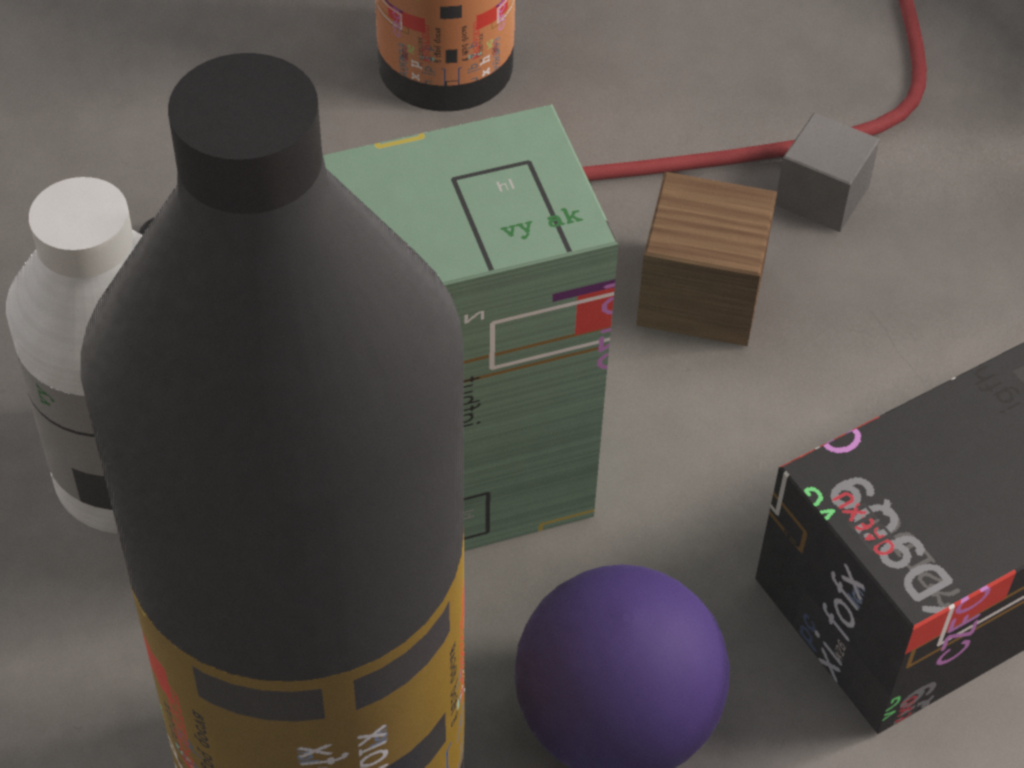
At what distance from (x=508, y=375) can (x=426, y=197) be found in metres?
0.06

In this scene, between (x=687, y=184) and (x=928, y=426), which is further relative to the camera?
(x=687, y=184)

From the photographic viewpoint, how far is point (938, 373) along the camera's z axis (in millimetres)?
765

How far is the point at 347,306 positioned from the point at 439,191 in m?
0.19

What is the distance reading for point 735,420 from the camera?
2.462 ft

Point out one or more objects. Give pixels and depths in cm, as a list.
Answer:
- block [705,258]: 74.1 cm

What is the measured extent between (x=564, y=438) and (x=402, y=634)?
180 mm

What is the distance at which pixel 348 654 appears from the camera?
0.50 metres

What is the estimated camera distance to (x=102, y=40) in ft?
2.84

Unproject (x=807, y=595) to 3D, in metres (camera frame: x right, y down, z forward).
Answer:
(0.098, 0.070, 0.676)

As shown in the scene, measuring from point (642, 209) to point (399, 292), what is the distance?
376 mm

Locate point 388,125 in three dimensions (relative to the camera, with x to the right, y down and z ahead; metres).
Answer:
(-0.051, -0.106, 0.839)

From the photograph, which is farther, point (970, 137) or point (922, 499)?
point (970, 137)

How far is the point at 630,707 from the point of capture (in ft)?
2.01

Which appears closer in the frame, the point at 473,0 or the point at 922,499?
the point at 922,499

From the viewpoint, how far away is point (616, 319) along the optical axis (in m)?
0.78

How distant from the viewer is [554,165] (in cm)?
62.5

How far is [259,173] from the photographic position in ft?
1.32
